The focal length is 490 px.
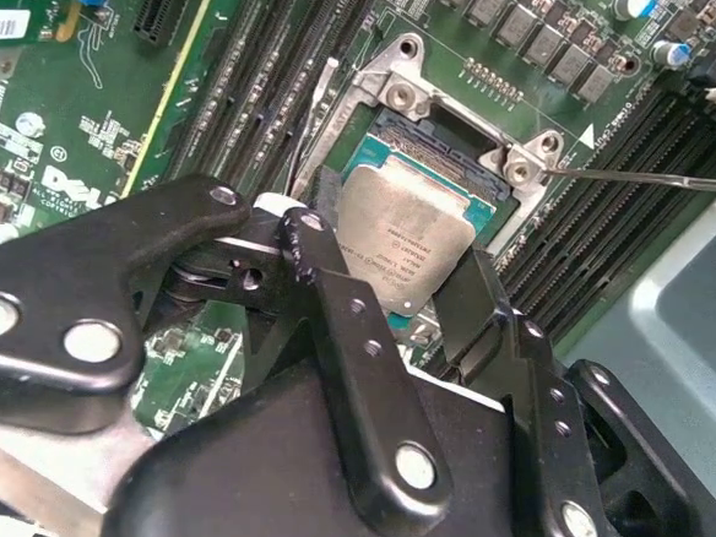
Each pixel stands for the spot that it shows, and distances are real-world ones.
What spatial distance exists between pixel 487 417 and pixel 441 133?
100mm

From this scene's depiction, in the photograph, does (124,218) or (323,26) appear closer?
(124,218)

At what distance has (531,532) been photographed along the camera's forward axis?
2.57 inches

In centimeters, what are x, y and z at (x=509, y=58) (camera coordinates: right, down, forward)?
(4.7, -6.6, 14.9)

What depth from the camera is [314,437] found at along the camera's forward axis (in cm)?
6.6

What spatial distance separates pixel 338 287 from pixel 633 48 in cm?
12.9

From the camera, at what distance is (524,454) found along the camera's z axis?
0.079m

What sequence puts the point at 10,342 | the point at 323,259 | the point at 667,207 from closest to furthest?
the point at 10,342 < the point at 323,259 < the point at 667,207

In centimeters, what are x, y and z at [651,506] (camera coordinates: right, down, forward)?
(5.5, 4.5, 9.0)

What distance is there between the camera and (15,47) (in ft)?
0.414

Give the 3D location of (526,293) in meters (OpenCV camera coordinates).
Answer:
(0.065, 0.010, 0.185)

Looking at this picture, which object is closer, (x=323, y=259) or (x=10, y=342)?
(x=10, y=342)

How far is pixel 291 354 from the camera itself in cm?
9.2

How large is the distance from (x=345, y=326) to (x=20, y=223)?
0.514ft

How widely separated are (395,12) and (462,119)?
3.8 centimetres

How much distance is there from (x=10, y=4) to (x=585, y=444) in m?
0.154

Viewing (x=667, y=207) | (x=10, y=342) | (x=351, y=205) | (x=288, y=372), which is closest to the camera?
(x=10, y=342)

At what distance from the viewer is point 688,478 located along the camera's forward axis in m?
0.092

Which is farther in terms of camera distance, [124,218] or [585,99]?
[585,99]

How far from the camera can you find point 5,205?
0.555 feet

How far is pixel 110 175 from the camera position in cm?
16.8

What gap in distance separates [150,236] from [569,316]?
16.2 centimetres

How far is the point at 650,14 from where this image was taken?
0.142 m
